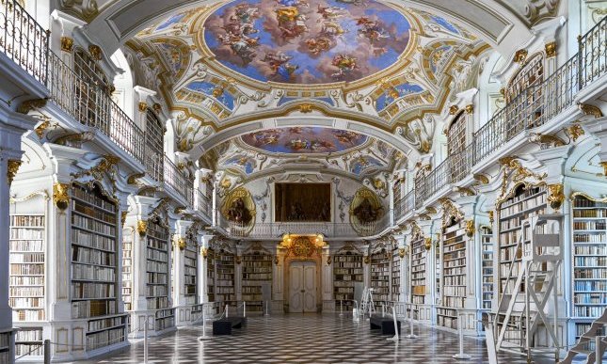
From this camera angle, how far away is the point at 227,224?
34500 mm

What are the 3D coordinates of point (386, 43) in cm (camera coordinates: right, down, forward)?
(215, -359, 1942)

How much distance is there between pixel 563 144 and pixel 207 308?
18455 millimetres

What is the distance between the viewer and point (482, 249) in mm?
17875

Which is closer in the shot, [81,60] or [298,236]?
[81,60]

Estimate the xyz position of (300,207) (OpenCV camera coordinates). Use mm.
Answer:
(-134, 1209, 35625)

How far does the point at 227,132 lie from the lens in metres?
25.0

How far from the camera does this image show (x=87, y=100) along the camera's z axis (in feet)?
42.3

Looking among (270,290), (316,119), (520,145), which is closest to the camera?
(520,145)

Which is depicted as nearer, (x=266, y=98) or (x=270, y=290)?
(x=266, y=98)

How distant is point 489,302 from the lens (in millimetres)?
17516

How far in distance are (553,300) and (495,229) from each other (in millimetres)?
3792

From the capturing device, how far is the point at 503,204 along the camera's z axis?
15648mm

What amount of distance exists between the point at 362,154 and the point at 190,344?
17040mm

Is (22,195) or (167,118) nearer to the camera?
(22,195)

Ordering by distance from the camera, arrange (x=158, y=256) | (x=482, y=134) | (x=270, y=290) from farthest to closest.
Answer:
(x=270, y=290) > (x=158, y=256) > (x=482, y=134)

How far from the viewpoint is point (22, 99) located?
927 cm

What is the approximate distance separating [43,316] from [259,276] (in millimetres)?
22955

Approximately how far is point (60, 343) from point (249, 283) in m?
23.1

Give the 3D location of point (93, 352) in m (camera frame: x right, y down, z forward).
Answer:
(-3.71, 3.01, 13.23)

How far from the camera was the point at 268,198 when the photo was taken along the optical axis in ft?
117

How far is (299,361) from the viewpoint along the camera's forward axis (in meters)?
12.4

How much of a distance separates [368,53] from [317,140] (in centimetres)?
1042
